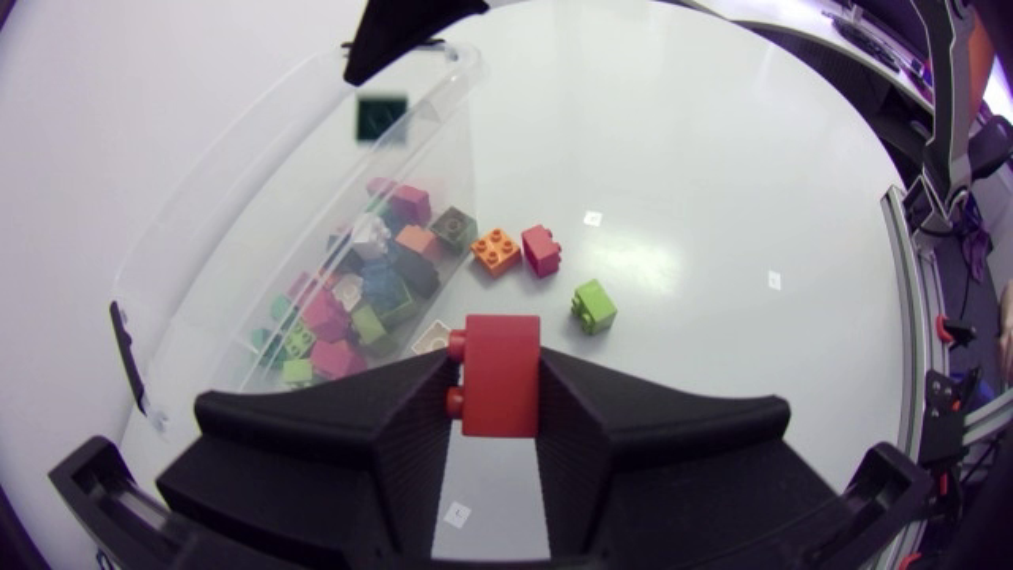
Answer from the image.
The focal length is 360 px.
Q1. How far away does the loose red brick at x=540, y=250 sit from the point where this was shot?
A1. 28.5 cm

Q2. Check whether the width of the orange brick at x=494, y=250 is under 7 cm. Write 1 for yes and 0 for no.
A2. 1

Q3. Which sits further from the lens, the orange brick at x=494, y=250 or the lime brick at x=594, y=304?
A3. The orange brick

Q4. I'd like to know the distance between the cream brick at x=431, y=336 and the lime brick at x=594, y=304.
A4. 12.6 cm

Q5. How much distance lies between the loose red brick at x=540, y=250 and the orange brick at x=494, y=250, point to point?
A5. 4.0 cm

